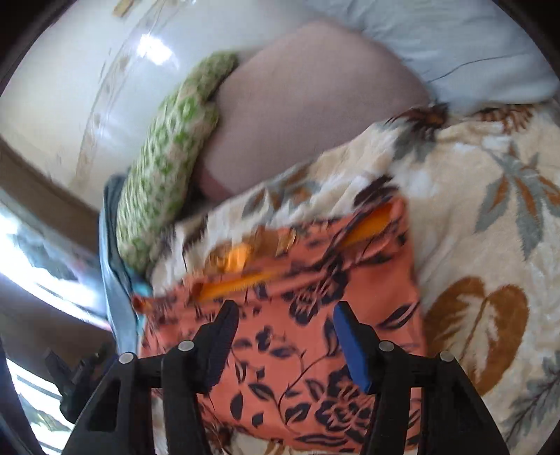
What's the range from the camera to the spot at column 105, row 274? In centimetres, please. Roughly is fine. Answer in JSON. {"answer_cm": 48}
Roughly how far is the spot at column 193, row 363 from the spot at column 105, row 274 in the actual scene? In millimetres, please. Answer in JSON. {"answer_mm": 660}
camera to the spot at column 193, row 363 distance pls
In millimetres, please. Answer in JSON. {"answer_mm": 66}
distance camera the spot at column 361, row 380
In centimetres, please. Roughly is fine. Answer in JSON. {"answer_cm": 6}
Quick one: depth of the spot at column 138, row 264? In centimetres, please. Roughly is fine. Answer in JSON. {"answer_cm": 51}
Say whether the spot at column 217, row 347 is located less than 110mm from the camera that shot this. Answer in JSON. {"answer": true}
